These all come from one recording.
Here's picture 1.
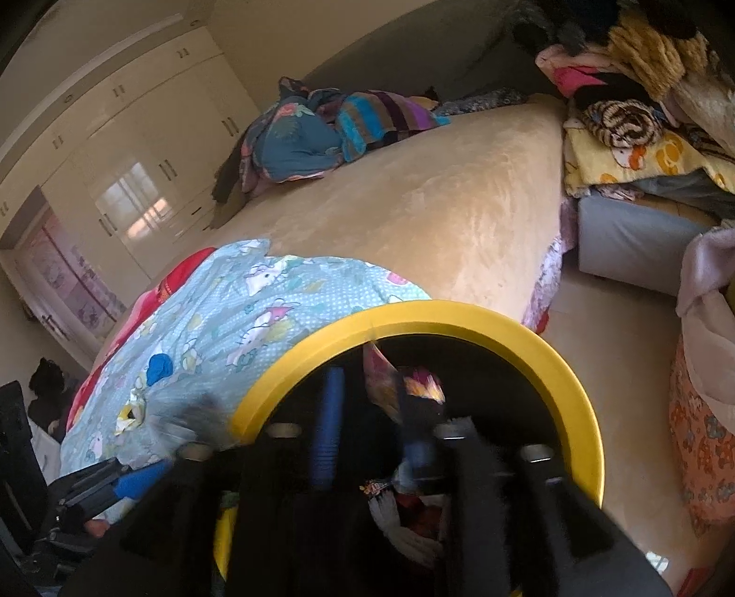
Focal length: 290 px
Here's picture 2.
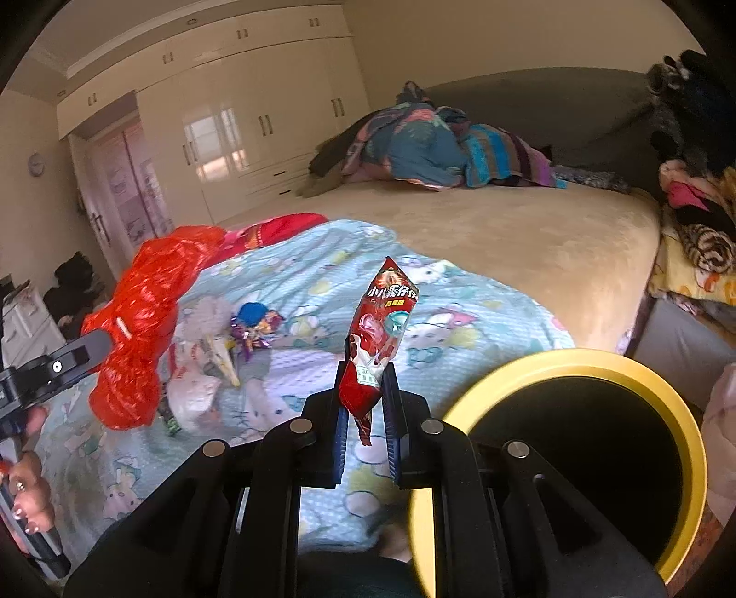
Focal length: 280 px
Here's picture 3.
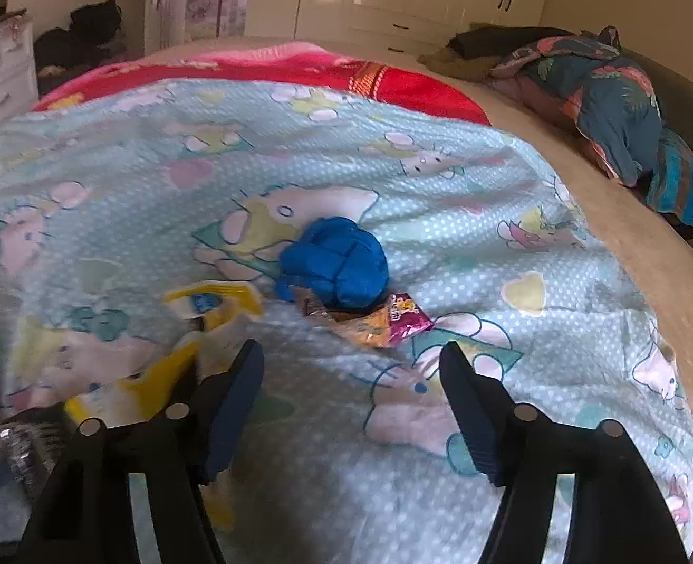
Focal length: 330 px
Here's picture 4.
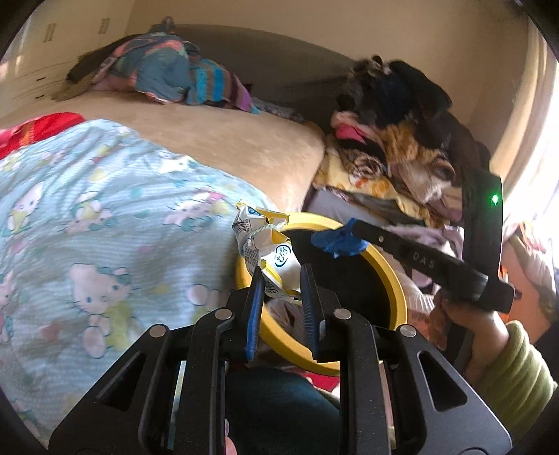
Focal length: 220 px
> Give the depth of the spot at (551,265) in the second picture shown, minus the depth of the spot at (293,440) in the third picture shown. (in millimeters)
297
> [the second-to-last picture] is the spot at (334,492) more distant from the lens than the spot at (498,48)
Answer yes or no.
No.
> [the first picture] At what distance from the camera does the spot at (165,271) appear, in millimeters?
1527
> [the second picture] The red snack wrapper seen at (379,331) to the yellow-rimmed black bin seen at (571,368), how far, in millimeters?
219
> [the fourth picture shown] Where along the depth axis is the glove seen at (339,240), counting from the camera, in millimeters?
243
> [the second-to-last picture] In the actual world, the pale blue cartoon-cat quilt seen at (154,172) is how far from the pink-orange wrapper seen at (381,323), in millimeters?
185
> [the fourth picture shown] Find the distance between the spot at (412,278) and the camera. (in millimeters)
660
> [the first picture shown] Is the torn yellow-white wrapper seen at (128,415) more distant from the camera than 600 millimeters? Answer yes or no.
No.
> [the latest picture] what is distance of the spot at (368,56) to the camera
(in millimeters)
1230
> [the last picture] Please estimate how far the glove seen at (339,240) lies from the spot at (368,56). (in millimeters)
1794
